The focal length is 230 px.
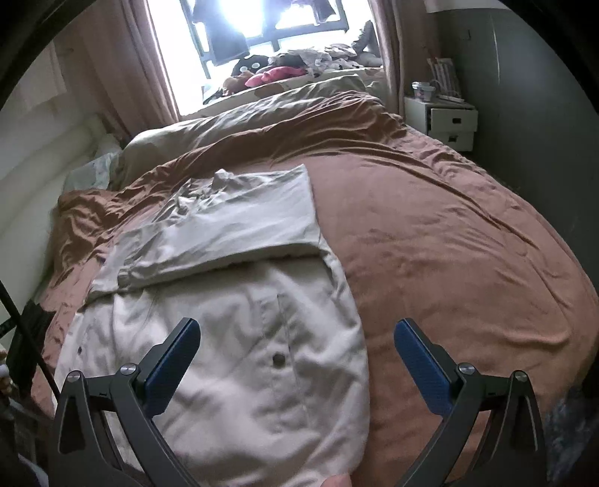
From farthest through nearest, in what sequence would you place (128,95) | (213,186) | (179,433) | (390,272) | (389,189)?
(128,95)
(213,186)
(389,189)
(390,272)
(179,433)

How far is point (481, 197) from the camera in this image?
363mm

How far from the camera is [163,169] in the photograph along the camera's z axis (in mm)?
760

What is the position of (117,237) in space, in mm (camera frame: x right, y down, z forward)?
(-537, -45, 543)

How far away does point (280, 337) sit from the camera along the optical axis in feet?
0.735

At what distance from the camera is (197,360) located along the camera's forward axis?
21.0 centimetres

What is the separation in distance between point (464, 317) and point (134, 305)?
469 mm

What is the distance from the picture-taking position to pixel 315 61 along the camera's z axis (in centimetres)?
131.5

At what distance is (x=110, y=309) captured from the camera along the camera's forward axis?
31.1 centimetres

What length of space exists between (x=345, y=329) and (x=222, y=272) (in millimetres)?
195

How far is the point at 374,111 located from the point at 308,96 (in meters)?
0.390

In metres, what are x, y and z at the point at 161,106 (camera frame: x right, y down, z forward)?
(-0.943, -1.028, 1.182)

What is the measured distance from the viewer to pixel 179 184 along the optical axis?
0.724 meters

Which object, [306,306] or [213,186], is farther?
[213,186]

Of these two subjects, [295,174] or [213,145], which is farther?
[213,145]

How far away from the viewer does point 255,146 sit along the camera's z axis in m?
0.742

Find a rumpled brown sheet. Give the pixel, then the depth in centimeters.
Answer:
[430, 232], 32.0 centimeters

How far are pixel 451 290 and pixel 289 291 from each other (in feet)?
0.669
